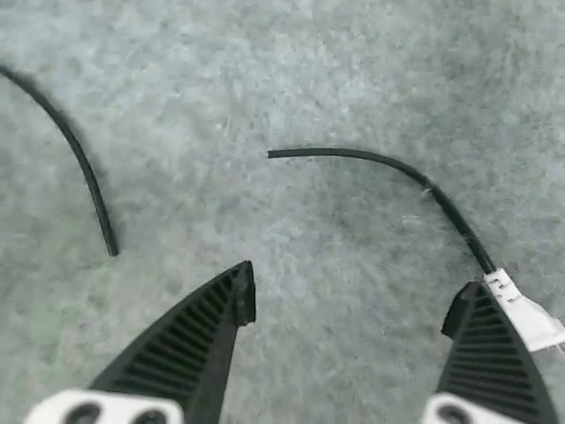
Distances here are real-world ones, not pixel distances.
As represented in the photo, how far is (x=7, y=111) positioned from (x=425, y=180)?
188 millimetres

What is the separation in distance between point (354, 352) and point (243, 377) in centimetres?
5.3

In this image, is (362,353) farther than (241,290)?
Yes

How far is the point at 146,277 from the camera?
0.589 feet

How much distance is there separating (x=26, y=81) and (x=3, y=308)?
3.92 inches

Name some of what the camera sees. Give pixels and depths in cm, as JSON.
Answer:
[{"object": "white two-prong plug", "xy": [527, 320], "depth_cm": 18.1}]

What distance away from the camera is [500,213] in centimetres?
19.2

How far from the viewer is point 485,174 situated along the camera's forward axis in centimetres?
19.0

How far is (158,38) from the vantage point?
17.5 centimetres

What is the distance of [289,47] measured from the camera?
18.0 cm

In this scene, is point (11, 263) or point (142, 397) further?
point (11, 263)

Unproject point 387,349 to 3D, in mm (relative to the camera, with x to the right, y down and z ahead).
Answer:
(46, 65, 190)

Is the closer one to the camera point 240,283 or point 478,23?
point 240,283

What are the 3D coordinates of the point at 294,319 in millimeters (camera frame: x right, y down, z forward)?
(1, 50, 186)

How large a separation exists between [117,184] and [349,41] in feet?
0.401

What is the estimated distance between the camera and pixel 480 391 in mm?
81

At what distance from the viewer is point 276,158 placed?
18.1cm

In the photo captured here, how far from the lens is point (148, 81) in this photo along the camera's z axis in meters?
0.175
